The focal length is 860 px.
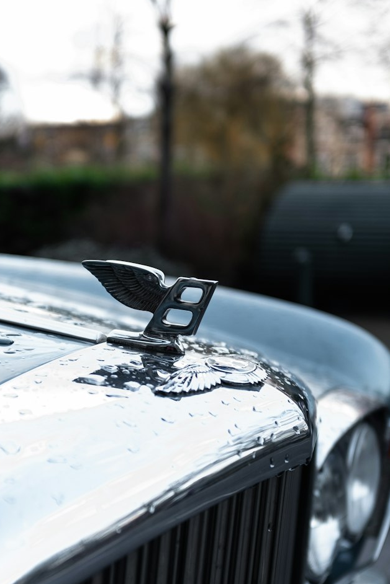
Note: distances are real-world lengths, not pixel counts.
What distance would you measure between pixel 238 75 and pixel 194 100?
2.31 metres

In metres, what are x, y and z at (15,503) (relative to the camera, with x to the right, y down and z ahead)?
(-0.17, 0.20, 0.80)

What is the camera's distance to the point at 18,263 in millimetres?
2887

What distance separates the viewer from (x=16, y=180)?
1286cm

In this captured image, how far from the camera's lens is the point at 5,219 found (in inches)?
497

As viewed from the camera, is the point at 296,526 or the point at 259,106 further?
the point at 259,106

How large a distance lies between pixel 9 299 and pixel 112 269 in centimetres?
42

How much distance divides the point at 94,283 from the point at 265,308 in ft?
1.83

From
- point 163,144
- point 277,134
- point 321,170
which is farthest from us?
point 277,134

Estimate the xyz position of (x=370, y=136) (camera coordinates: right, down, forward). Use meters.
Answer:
(6.45, -5.71, 32.53)

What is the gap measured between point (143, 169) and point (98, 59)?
3402 mm

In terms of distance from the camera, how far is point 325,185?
12.2 m

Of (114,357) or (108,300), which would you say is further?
(108,300)

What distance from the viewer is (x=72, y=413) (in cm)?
98

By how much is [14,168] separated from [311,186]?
13.0 meters

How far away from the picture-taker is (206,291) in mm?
1257

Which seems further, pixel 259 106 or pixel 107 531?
pixel 259 106

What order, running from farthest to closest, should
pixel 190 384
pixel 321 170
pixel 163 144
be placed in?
1. pixel 321 170
2. pixel 163 144
3. pixel 190 384

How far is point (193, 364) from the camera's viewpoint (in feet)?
3.96

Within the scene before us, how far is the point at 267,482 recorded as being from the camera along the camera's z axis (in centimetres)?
111

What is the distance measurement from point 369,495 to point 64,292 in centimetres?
98

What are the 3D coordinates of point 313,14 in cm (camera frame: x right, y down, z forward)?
(238, -557, 1783)

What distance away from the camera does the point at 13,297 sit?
1633 millimetres
